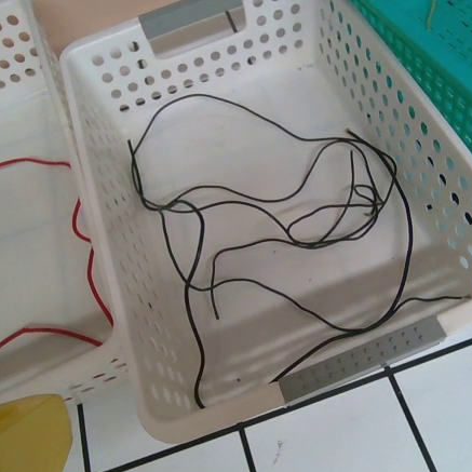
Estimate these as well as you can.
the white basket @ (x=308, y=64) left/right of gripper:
right
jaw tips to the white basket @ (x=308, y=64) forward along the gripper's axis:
354 millimeters
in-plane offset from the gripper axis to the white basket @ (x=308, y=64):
28 millimeters right; 61 millimeters up
